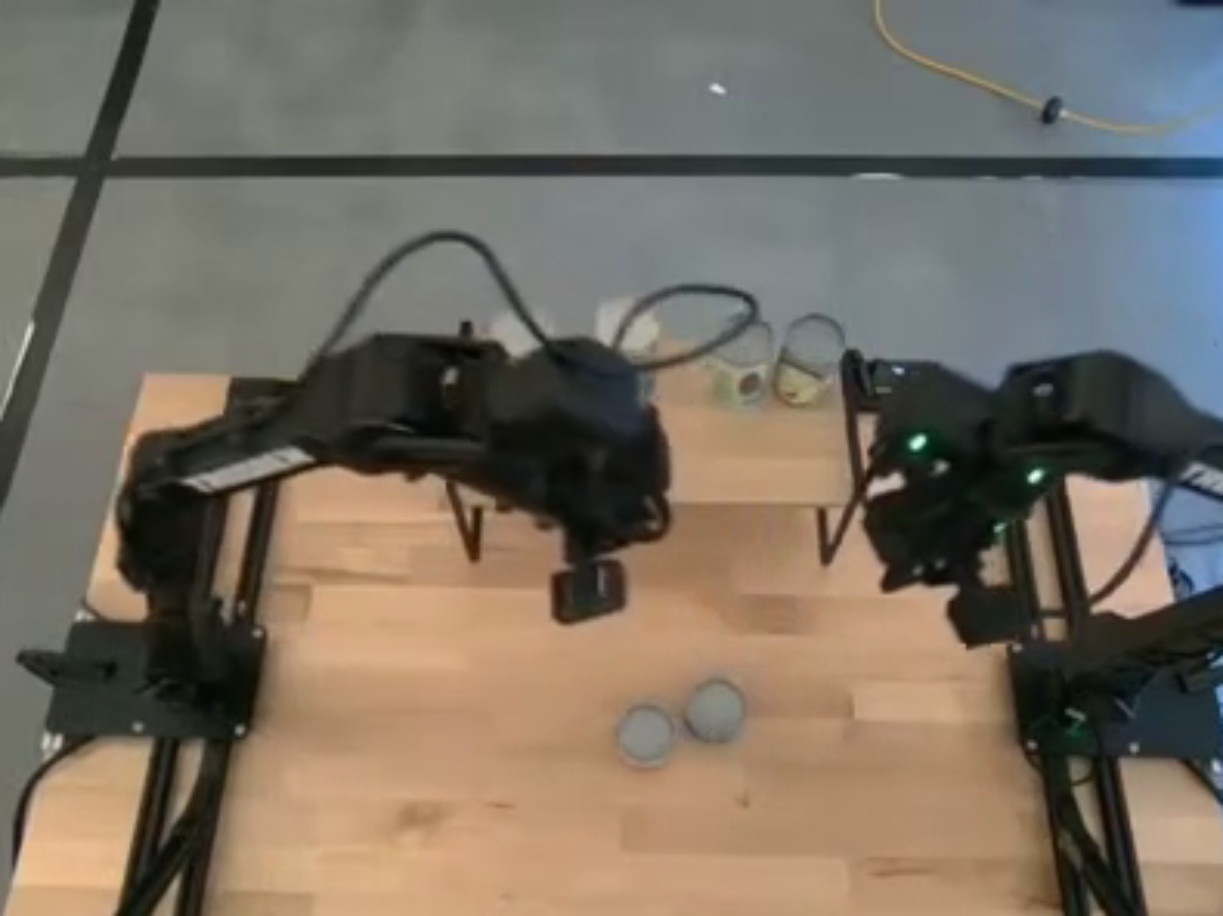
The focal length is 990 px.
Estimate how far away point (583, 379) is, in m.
0.56
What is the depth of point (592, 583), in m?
0.65
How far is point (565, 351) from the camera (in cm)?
55.5
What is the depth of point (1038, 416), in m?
0.69
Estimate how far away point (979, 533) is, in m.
0.72
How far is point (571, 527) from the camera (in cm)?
68.7
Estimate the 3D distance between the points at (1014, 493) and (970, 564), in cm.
8.0
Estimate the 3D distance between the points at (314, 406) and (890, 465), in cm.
44.1
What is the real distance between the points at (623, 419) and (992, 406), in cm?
25.6
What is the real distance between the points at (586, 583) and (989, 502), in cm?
29.3
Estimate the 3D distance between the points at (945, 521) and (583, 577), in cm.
26.9
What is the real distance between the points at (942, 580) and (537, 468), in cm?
33.5
